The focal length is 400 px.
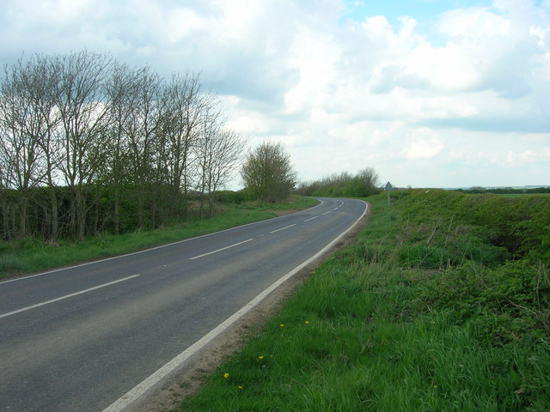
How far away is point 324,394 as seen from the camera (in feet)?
11.2

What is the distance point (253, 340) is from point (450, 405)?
2.49m

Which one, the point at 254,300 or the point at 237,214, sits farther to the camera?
the point at 237,214

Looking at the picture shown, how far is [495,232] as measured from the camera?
1205cm

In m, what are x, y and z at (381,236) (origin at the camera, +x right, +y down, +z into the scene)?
(3.82, 1.10, 14.46)

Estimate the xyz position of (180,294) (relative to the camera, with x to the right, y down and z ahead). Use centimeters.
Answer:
(-182, 171, 773)

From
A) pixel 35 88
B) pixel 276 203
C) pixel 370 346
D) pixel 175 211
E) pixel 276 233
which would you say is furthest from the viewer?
pixel 276 203

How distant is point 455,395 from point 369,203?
49707 millimetres

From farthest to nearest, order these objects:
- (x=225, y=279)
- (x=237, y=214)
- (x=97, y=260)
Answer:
(x=237, y=214)
(x=97, y=260)
(x=225, y=279)

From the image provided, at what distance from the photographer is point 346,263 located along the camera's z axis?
9.48 metres

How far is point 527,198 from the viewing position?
11234 mm

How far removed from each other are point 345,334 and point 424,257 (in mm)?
4844

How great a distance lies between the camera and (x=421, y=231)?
1274cm

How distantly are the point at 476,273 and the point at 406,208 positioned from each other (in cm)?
1902

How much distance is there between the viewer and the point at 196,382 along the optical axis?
4.08 m

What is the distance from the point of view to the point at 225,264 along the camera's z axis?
11016 mm

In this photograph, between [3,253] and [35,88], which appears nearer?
[3,253]

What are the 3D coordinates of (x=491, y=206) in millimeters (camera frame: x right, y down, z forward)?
(7287, 14, 13562)

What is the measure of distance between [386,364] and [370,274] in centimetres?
393

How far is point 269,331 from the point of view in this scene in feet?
17.2

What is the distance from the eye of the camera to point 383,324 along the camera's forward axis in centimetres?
526

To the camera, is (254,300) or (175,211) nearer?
(254,300)

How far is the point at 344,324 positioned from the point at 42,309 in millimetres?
5087
